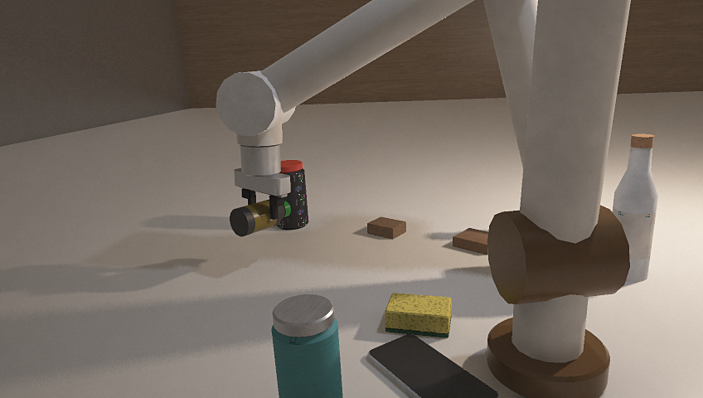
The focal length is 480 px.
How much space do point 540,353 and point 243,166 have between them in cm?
54.2

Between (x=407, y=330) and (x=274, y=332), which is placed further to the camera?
(x=407, y=330)

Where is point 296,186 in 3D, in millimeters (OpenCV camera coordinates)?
(-123, -27, 1059)

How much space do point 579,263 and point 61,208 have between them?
1381 millimetres

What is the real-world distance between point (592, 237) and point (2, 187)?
1880 millimetres

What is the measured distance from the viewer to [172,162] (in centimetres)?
196.0

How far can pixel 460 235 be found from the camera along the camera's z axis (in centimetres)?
94.4

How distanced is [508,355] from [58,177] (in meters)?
1.808

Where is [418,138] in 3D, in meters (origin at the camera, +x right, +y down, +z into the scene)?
(0.307, -0.276, 2.192)

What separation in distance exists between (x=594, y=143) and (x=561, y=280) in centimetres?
13.9

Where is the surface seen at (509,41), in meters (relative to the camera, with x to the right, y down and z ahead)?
(0.224, -0.223, 0.677)

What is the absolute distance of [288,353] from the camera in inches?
17.53

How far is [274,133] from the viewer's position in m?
0.803

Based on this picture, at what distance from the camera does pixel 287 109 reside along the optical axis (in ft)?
2.607

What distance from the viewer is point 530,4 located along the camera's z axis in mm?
657

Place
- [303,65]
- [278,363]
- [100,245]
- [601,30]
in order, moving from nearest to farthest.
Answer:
[601,30] < [278,363] < [303,65] < [100,245]

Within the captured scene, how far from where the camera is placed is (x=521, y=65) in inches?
26.74

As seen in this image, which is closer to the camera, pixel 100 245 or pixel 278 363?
pixel 278 363

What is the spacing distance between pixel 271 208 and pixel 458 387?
17.56 inches

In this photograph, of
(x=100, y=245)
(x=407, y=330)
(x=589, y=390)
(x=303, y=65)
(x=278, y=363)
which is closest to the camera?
(x=278, y=363)

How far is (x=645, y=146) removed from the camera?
0.717 meters

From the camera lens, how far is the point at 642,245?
2.447 feet

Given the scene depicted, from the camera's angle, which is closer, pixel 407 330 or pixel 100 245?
pixel 407 330
